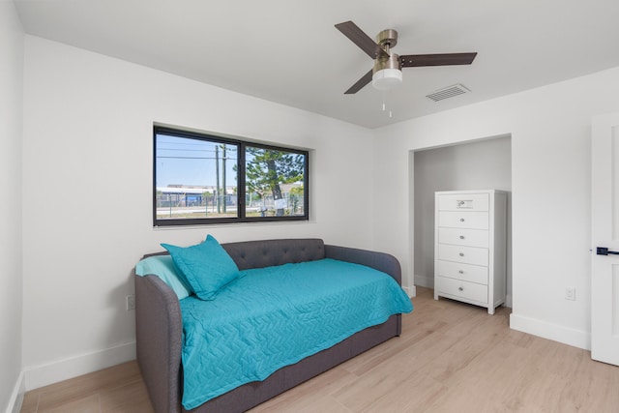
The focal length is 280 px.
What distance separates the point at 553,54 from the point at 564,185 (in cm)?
113

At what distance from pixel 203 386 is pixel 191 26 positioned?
2.14 meters

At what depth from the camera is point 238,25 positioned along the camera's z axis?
5.98ft

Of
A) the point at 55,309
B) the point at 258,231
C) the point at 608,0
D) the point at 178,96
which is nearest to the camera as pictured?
the point at 608,0

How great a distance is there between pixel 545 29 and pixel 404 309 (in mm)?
2295

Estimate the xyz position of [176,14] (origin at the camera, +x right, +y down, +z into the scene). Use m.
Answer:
(-0.81, -1.17, 1.72)

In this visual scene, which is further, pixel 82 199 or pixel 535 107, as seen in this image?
pixel 535 107

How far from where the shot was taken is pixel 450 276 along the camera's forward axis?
11.6 ft

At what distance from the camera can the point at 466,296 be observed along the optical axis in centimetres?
336

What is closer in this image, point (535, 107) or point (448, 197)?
point (535, 107)

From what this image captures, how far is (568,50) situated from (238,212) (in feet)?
10.1

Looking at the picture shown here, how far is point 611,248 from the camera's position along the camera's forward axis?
2.18 m

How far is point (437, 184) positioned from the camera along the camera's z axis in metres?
4.16

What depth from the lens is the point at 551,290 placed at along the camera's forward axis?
262 centimetres

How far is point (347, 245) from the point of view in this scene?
12.7 feet

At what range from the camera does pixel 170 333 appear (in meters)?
1.35

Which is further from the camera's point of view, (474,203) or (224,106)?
(474,203)

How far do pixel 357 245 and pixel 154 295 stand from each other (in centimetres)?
288

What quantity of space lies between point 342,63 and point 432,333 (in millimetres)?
2569

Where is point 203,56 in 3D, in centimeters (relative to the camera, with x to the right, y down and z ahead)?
(-82, -117, 219)

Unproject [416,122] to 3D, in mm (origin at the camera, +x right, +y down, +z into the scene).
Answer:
(1393, -1096, 3666)

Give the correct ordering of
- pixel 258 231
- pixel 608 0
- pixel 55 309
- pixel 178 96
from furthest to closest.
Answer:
pixel 258 231
pixel 178 96
pixel 55 309
pixel 608 0

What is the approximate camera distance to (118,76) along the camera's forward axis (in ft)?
7.22
